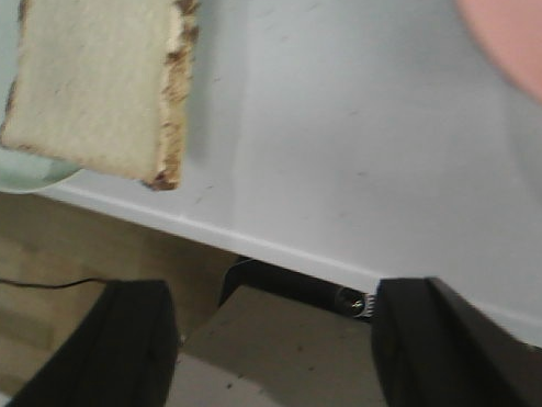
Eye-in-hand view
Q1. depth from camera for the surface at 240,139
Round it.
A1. 26 centimeters

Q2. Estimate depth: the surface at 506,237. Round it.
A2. 22 centimeters

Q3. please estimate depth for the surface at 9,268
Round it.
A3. 149 centimeters

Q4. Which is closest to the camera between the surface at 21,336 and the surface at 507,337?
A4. the surface at 507,337

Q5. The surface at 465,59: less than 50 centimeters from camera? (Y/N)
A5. Y

